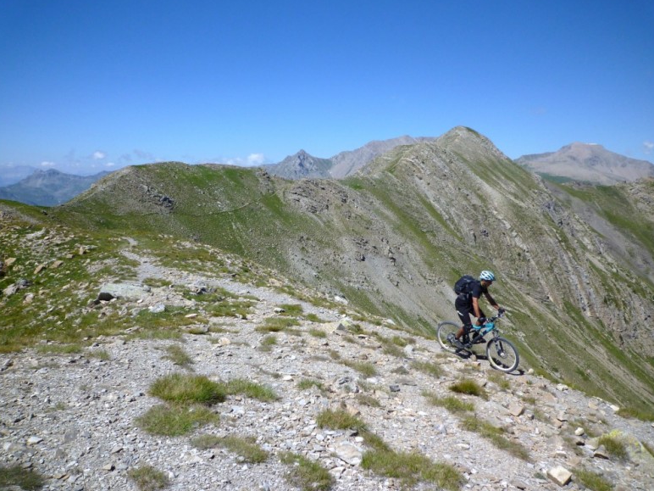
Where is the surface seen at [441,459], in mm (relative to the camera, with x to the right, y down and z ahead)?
(2660, 4948, 8297)

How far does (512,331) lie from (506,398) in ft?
248

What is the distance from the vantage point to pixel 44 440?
7355 mm

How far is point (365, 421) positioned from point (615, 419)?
8829 mm

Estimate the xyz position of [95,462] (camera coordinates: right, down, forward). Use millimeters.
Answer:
(-4414, 4135, 6907)

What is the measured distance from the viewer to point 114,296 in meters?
19.8

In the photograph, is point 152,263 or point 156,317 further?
point 152,263

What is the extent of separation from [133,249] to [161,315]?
1485cm

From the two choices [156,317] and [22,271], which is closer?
[156,317]

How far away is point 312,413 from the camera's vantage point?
9.52 metres

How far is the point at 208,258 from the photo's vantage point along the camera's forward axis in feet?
102

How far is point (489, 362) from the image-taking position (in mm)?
15114

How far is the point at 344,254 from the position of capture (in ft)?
240

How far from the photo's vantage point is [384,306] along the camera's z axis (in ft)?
215

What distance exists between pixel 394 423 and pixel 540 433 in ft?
13.9

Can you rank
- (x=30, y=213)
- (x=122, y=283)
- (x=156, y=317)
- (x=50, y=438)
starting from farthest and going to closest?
(x=30, y=213), (x=122, y=283), (x=156, y=317), (x=50, y=438)

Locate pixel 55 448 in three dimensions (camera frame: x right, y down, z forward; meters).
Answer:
(-5.34, 3.99, 7.14)

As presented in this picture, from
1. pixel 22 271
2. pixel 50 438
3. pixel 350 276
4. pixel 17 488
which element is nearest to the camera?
pixel 17 488

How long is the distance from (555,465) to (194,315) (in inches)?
597

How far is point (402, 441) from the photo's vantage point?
8.94 meters

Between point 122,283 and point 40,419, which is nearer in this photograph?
point 40,419

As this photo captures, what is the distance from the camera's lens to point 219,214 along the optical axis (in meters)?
67.2

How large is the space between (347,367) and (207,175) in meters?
71.6
